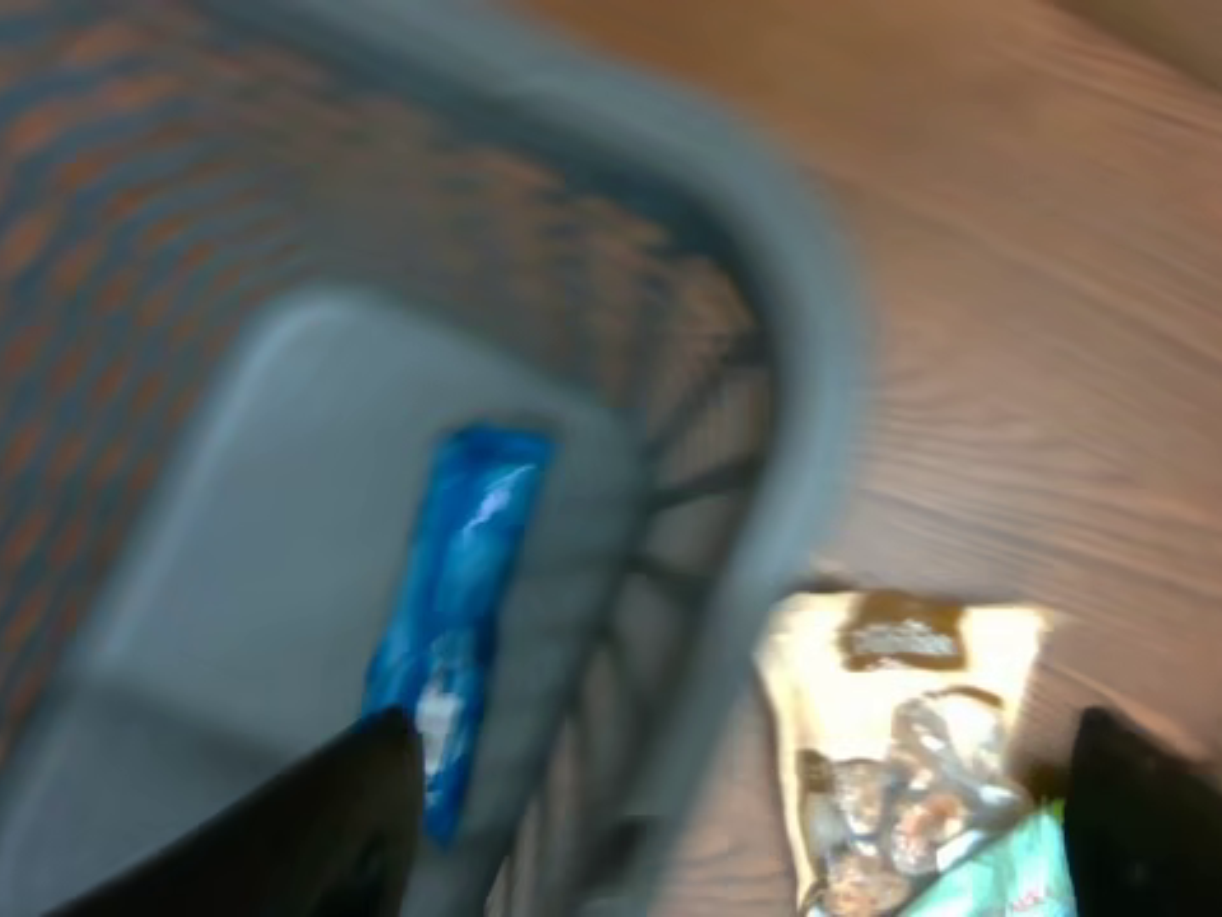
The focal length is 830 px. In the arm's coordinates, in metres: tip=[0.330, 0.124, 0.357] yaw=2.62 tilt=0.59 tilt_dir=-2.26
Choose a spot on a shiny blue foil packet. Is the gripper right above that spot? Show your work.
Shiny blue foil packet: at (436, 648)
Where the gripper would land: (680, 666)
Gap right in the image ≈ -0.103 m
Gap up in the image ≈ -0.019 m, ignoring height (the point only appears above the landing spot because of the viewpoint)
Image right, in the arm's axes = (cos(yaw), sin(yaw)) = (cos(2.62), sin(2.62)) = (-0.867, 0.498)
Image up, in the arm's axes = (-sin(yaw), cos(yaw)) = (-0.498, -0.867)
Move = gap right · image right + gap up · image up = -0.103 · (-0.867, 0.498) + (-0.019) · (-0.498, -0.867) = (0.099, -0.035) m
Target = tip + move = (0.330, 0.124) + (0.099, -0.035) = (0.429, 0.089) m
Length of the move = √(0.099² + (-0.035)²) = 0.105 m
Lined up (within 0.02 m)? 0.105 ≥ 0.02, so no
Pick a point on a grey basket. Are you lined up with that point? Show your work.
Grey basket: at (324, 227)
Where the gripper would land: (680, 666)
Gap right in the image ≈ -0.149 m
Gap up in the image ≈ 0.166 m
Image right, in the arm's axes = (cos(yaw), sin(yaw)) = (cos(2.62), sin(2.62)) = (-0.867, 0.498)
Image up, in the arm's axes = (-sin(yaw), cos(yaw)) = (-0.498, -0.867)
Move = gap right · image right + gap up · image up = -0.149 · (-0.867, 0.498) + 0.166 · (-0.498, -0.867) = (0.047, -0.218) m
Target = tip + move = (0.330, 0.124) + (0.047, -0.218) = (0.377, -0.094) m
Length of the move = √(0.047² + (-0.218)²) = 0.223 m
Lined up (within 0.02 m)? 0.223 ≥ 0.02, so no
